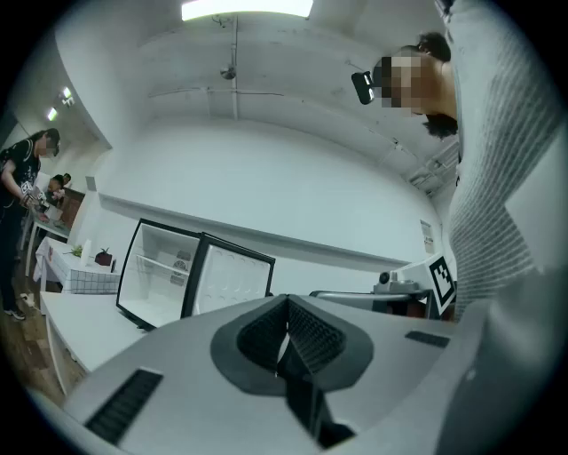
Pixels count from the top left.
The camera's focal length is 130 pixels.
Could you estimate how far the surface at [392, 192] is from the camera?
About 5.7 ft.
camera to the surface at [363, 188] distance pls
About 5.2 ft.
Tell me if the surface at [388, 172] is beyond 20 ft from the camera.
No.
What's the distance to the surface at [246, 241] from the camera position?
About 3.7 ft.
